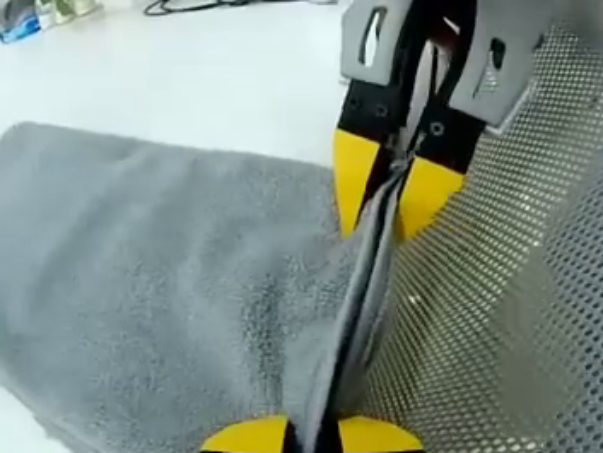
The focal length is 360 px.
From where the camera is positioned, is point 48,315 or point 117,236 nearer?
point 48,315

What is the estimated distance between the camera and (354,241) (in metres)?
0.159

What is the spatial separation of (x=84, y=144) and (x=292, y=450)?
26.5 cm

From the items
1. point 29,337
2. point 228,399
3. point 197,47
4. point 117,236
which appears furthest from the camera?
point 197,47

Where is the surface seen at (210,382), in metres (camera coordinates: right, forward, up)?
(-0.037, 0.130, -0.060)

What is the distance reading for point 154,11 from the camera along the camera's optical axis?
54.8 cm

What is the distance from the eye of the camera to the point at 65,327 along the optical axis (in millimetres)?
148

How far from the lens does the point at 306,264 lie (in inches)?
6.32

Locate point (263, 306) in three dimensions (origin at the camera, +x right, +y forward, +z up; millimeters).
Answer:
(-16, 148, -33)

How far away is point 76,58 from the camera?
42.1 centimetres

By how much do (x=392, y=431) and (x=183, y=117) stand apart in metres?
0.281

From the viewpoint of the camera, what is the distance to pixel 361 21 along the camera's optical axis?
0.134 meters

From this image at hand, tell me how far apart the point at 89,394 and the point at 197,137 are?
200 millimetres

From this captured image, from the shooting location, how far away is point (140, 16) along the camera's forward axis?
53.6 cm

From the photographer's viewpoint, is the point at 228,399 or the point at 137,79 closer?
the point at 228,399

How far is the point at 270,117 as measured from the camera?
28.7cm

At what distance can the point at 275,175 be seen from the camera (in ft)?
0.677

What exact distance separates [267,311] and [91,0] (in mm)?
870

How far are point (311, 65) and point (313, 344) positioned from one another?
12.16 inches

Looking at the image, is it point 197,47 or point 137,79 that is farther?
point 197,47

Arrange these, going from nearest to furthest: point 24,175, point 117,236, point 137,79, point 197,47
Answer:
point 117,236
point 24,175
point 137,79
point 197,47

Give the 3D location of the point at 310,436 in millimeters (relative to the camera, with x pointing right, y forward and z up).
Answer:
(2, 96, -63)

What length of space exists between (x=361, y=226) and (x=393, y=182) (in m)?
0.024
